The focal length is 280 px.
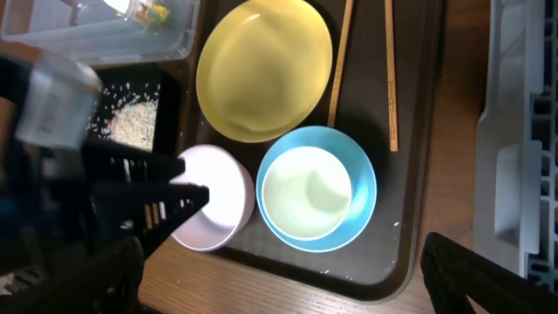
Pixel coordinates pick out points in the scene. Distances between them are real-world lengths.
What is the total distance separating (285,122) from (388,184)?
0.438 feet

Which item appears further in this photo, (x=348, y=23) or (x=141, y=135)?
(x=141, y=135)

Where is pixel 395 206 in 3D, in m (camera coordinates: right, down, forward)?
(0.119, 0.050, 0.281)

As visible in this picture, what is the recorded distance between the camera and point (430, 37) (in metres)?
0.282

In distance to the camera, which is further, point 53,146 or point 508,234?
point 508,234

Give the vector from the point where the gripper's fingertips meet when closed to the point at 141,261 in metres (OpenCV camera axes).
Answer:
(-0.046, 0.002, 0.002)

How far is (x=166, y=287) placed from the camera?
1.294 ft

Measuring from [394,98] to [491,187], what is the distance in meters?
0.119

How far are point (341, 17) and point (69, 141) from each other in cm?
29.6

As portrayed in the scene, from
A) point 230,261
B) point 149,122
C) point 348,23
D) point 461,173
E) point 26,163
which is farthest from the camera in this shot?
point 149,122

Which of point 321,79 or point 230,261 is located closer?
point 321,79

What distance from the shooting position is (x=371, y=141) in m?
0.297

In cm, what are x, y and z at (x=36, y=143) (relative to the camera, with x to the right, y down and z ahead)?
(-11.9, -0.6, 13.8)

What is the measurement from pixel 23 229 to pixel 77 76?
8.0 cm

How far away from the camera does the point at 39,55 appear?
59.6 cm

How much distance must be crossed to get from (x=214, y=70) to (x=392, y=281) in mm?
331

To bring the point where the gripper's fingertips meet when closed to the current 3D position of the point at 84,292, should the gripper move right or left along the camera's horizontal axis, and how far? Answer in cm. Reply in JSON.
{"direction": "left", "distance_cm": 4.7}

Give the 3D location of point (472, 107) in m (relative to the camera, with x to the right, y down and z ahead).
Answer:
(0.183, -0.045, 0.263)

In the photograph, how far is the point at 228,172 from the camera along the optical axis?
1.159ft

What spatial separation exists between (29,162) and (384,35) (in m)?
0.316

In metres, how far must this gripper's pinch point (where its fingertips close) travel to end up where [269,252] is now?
0.252

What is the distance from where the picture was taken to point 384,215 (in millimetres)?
285

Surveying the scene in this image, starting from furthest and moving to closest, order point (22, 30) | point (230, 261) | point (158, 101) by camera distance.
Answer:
1. point (22, 30)
2. point (158, 101)
3. point (230, 261)

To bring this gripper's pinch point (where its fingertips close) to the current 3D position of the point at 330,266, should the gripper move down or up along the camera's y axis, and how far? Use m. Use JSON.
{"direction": "down", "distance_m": 0.084}

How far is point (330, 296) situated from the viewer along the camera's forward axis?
0.299 m

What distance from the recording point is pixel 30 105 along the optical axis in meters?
0.132

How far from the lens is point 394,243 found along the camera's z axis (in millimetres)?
278
